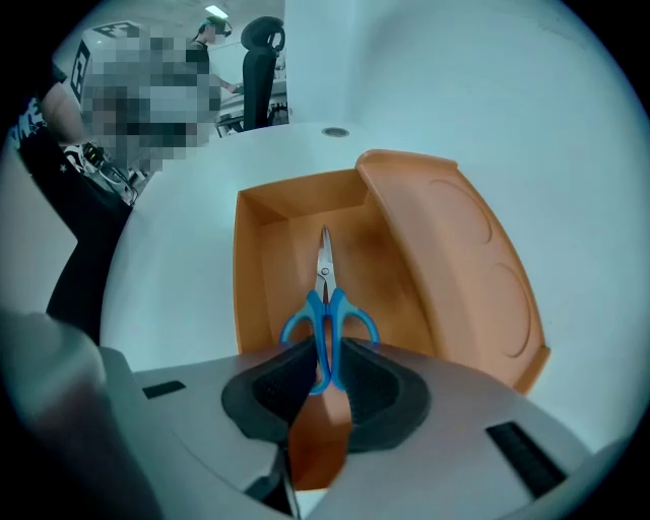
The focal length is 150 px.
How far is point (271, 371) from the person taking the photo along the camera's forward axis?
0.200 feet

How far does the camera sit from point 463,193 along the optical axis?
14.0 cm

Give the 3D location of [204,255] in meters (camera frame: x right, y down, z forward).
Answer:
(-0.179, -0.008, 0.190)

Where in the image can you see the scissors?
[326,304]

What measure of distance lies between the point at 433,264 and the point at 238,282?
15.1cm

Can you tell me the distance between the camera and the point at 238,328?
0.295ft

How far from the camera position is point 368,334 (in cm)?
14.5

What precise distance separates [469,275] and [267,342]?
195mm

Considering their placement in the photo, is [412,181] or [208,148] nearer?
[412,181]

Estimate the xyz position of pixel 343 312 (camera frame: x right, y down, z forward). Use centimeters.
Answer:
(1.4, 4.2, 12.0)

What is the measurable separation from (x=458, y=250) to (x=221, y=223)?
30.6cm

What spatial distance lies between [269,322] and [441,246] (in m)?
0.18

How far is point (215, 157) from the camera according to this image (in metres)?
0.29

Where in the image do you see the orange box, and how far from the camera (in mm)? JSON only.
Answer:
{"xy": [252, 267], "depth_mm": 140}

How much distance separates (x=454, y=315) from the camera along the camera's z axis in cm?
9.0

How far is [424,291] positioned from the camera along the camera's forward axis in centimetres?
9.9

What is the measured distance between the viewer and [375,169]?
14.2 centimetres

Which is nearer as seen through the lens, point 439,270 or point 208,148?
point 439,270
